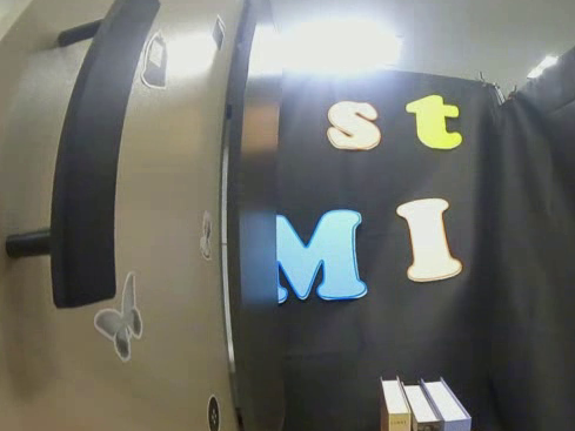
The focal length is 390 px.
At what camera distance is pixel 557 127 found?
89.2 cm

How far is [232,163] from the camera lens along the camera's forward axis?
41.9cm

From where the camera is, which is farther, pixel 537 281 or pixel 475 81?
pixel 475 81

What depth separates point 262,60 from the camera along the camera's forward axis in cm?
53.7

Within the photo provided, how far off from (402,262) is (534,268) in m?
0.396

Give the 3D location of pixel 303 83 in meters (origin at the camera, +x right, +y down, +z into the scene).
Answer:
(0.041, -0.587, 1.389)

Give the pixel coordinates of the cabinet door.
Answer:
[158,342]

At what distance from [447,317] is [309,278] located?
427 mm

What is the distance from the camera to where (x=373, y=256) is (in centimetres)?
107.6

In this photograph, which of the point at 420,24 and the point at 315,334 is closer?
the point at 315,334

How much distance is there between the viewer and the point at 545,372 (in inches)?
28.91

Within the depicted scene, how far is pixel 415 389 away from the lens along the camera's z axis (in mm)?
468

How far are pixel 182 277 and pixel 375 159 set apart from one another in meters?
1.022

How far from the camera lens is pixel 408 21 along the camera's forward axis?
7.244ft

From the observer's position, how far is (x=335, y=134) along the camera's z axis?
126.9cm

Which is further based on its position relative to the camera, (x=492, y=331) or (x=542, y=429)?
(x=492, y=331)

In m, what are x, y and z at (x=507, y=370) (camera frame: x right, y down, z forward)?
(0.623, 0.480, 0.841)

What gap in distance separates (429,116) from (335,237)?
2.135 ft
